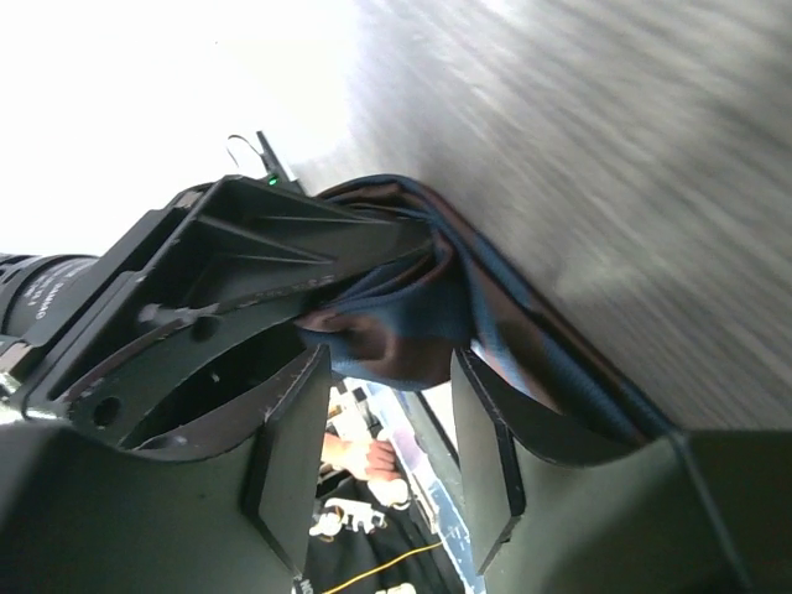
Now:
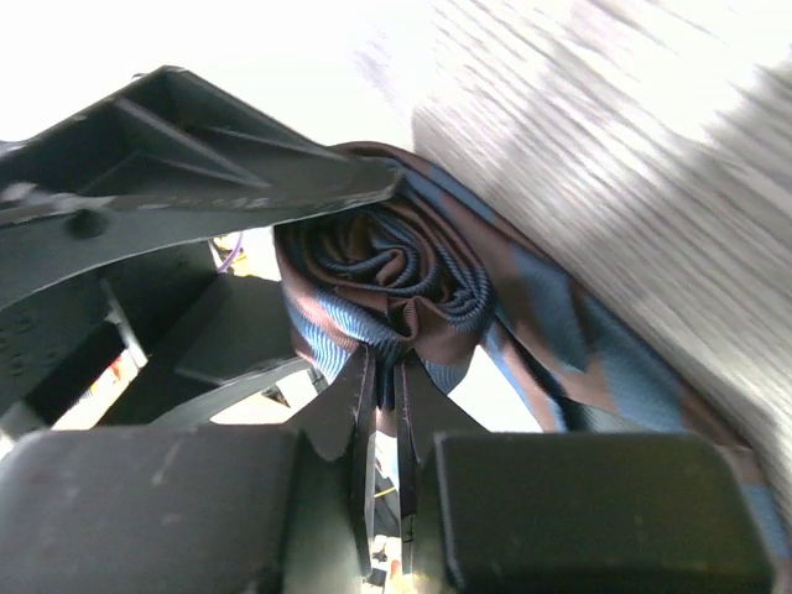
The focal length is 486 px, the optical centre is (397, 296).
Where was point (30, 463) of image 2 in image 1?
on the gripper
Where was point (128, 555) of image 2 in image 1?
on the gripper
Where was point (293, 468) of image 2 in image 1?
on the gripper
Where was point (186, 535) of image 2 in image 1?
on the gripper
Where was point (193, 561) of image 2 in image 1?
on the gripper
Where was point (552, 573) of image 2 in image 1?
on the gripper
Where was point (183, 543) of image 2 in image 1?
on the gripper
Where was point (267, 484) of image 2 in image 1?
on the gripper
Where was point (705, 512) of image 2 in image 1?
on the gripper
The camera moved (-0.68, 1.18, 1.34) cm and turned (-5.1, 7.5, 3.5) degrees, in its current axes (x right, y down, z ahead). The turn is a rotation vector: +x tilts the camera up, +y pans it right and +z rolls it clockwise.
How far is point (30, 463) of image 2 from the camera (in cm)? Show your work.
Same point in image 1: it moves with the camera, so can't triangulate
Depth ≈ 3.3 cm
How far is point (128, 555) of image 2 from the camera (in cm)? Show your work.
Same point in image 1: it moves with the camera, so can't triangulate
Depth ≈ 3.0 cm
